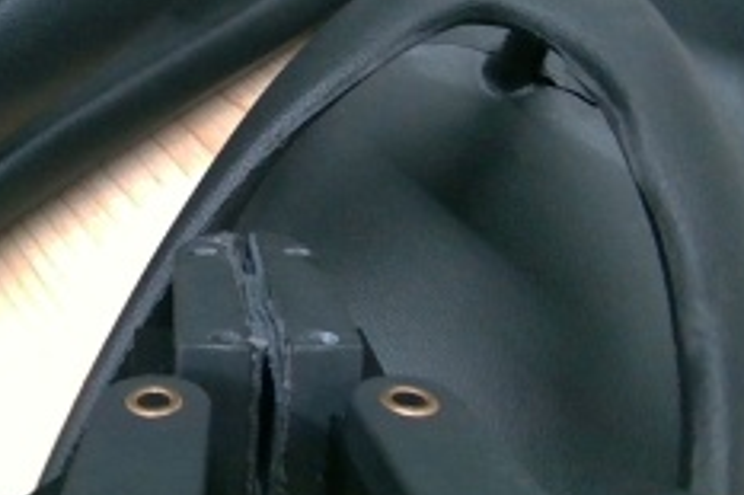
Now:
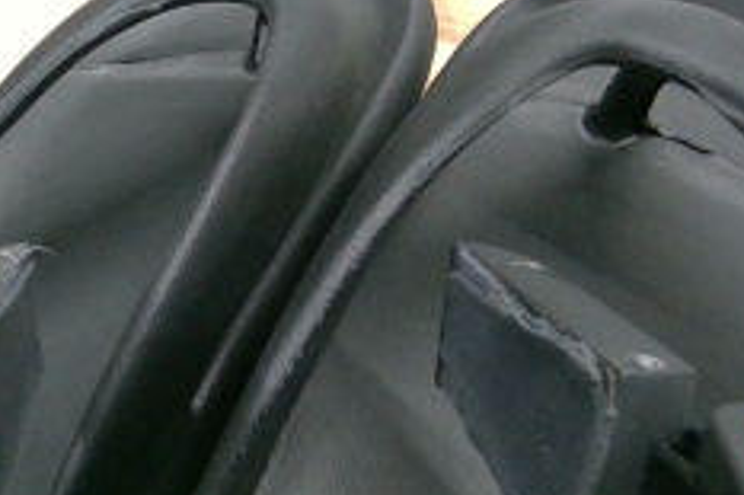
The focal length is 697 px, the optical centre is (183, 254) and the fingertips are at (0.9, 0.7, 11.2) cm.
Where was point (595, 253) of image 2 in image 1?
[477, 210]
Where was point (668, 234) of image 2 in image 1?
[550, 191]
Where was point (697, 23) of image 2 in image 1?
out of view
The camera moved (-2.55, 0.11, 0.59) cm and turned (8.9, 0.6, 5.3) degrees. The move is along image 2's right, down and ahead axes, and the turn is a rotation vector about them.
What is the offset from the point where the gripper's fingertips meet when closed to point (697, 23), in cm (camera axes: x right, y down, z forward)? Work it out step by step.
Match in image 1: out of view, so can't triangulate
Depth by eye: about 10.0 cm
Right of the camera: about 7.5 cm
Down from the camera: about -3.4 cm
From the fingertips = (right, down, depth) - fingertips = (7.5, -3.4, 10.0) - (0.9, 0.7, 11.2) = (6.6, -4.1, -1.2) cm
Would the fingertips close on that exact spot? no
